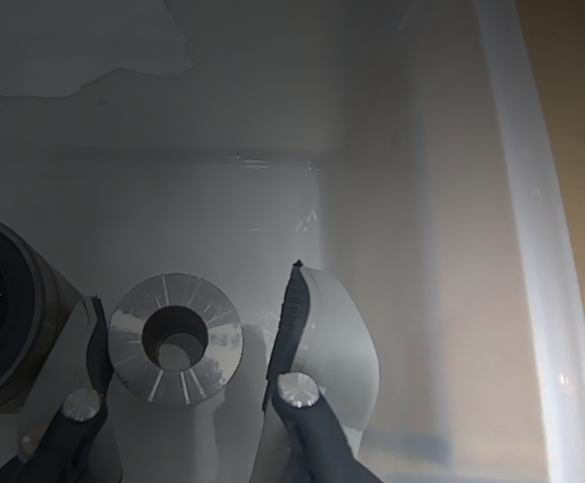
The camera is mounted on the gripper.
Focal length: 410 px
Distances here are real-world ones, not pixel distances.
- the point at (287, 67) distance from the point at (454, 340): 10.4 centimetres.
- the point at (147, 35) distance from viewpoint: 13.1 centimetres.
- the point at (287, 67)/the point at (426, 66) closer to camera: The point at (426, 66).
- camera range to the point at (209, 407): 15.2 centimetres.
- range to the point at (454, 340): 10.1 centimetres.
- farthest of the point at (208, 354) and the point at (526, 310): The point at (208, 354).
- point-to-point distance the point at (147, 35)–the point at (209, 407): 13.2 centimetres.
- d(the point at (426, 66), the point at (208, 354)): 9.9 centimetres.
